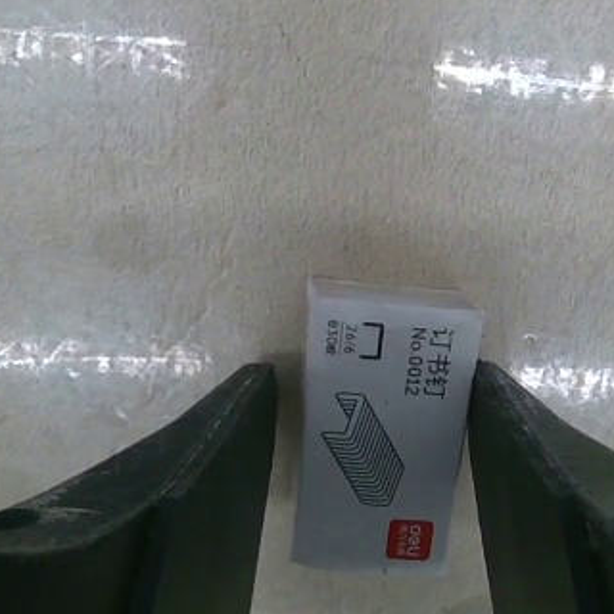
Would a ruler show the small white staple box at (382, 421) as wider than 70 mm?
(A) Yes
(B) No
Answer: (B) No
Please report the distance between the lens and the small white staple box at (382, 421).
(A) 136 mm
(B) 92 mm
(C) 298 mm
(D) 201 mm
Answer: (A) 136 mm
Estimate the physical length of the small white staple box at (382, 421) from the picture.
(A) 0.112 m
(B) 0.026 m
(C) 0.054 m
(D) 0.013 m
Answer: (C) 0.054 m
